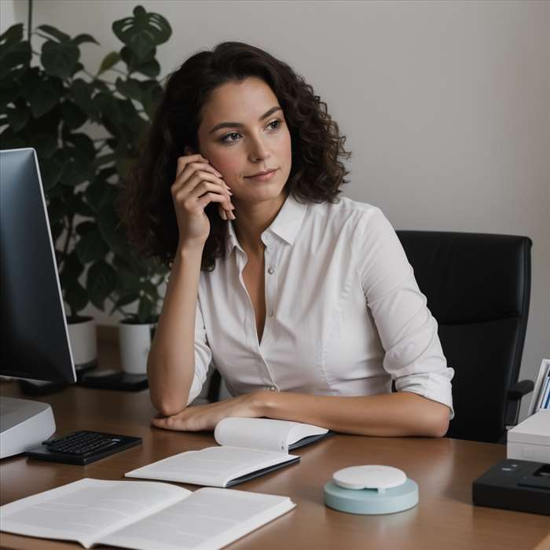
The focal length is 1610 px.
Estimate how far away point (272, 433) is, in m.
2.17
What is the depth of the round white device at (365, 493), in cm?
190.9
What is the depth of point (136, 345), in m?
2.87
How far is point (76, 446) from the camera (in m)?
2.18
